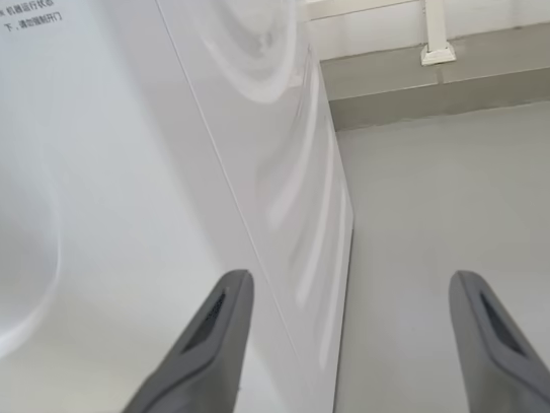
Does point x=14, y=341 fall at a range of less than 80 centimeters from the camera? Yes
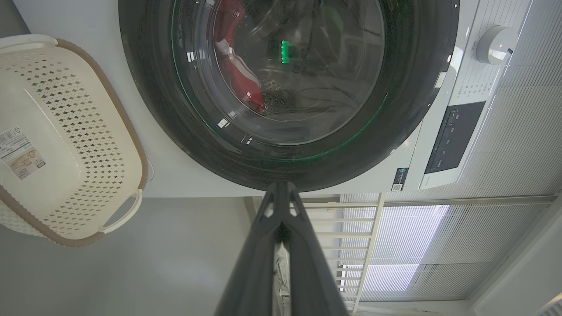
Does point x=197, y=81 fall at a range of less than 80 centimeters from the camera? Yes
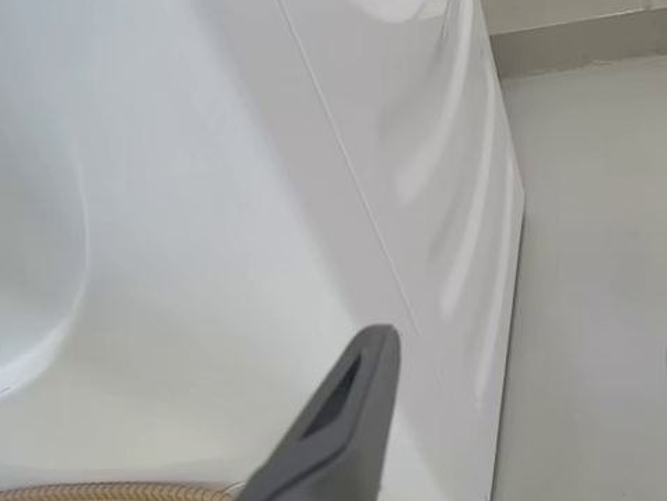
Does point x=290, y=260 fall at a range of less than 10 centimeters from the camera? No
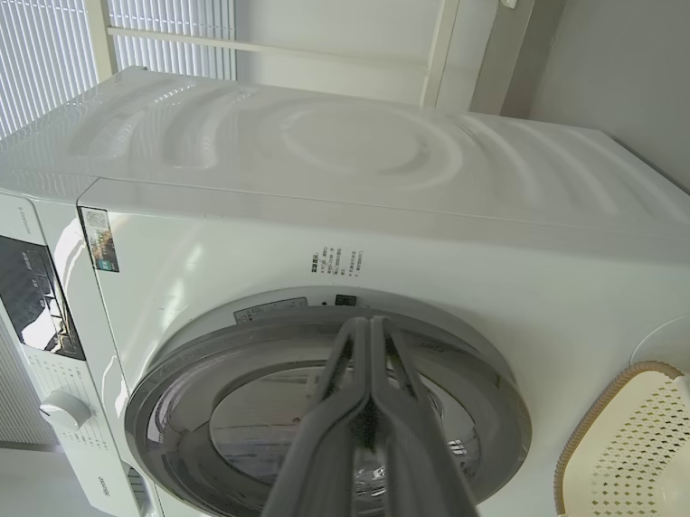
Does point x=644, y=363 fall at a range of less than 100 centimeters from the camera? Yes
